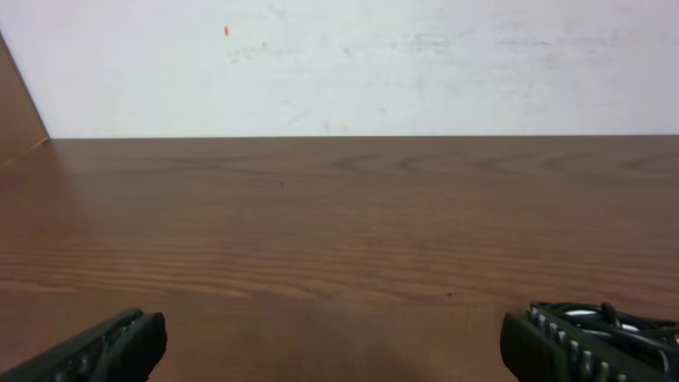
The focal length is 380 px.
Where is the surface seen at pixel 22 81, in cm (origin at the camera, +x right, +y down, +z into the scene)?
(-52.7, -18.2, 61.4)

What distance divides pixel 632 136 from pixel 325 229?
0.516 m

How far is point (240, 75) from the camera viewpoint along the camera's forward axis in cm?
58.4

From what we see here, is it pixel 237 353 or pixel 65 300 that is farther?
pixel 65 300

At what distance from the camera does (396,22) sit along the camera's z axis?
1.738ft

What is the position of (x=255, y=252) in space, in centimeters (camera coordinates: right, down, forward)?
(-8.5, 6.2, 37.7)

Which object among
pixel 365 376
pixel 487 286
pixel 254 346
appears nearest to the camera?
pixel 365 376

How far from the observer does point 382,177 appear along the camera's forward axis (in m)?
0.500

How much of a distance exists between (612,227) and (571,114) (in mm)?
253

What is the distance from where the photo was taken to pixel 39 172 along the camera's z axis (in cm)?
55.2

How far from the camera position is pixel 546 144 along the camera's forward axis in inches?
22.41

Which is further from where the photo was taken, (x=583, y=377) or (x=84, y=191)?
(x=84, y=191)

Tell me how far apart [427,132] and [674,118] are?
1.206ft

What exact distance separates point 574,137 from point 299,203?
44.6cm

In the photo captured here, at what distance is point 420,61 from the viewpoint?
1.818ft

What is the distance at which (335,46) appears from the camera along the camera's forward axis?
0.552 m

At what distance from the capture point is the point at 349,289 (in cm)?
33.0
